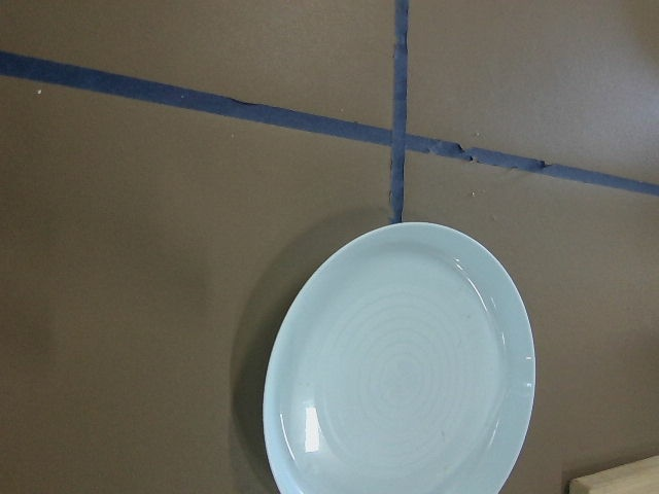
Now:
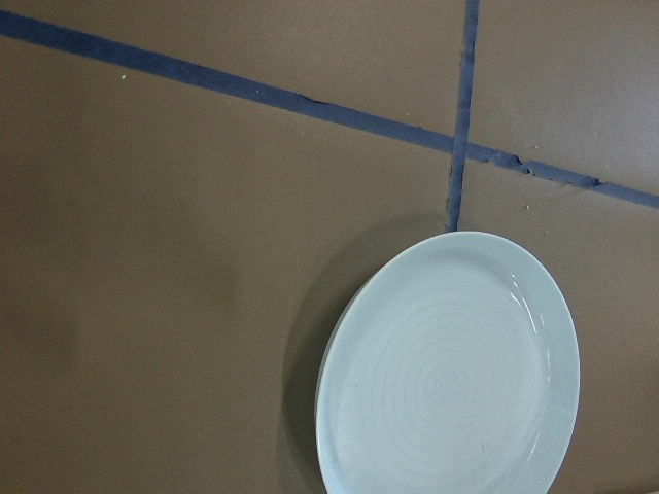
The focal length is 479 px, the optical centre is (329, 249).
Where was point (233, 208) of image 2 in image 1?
[165, 215]
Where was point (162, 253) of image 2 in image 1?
[93, 266]
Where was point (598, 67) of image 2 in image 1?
[537, 50]
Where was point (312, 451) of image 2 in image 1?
[266, 452]
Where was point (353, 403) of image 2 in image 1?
[305, 402]
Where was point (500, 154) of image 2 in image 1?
[441, 144]
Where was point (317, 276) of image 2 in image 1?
[259, 277]
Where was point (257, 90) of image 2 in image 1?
[182, 95]
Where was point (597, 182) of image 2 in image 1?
[543, 165]
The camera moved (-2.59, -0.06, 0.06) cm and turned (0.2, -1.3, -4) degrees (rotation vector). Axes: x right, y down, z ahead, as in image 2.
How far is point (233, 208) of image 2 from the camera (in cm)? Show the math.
Match in image 1: (165, 215)
Lens distortion: small
With the camera's turn undone = (165, 215) rotated by (-0.2, 1.3, 4) degrees = (180, 206)
Disparity in x = 180 − 233 = -53 px
Pixels from centre = 180 − 329 = -149 px
Depth = (focal length × move right − pixels from centre × move ahead) ÷ disparity = (479 × (-2.59) − (-149) × 0.06) ÷ (-53) = (-1240.61 − (-8.94)) ÷ (-53) = -1231.67 ÷ (-53) = 23.2 cm
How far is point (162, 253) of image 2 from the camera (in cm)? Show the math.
Match in image 1: (93, 266)
Lens distortion: small
With the camera's turn undone = (93, 266) rotated by (-0.2, 1.3, 4) degrees = (106, 252)
Disparity in x = 106 − 162 = -56 px
Pixels from centre = 106 − 329 = -223 px
Depth = (focal length × move right − pixels from centre × move ahead) ÷ disparity = (479 × (-2.59) − (-223) × 0.06) ÷ (-56) = (-1240.61 − (-13.38)) ÷ (-56) = -1227.23 ÷ (-56) = 21.9 cm
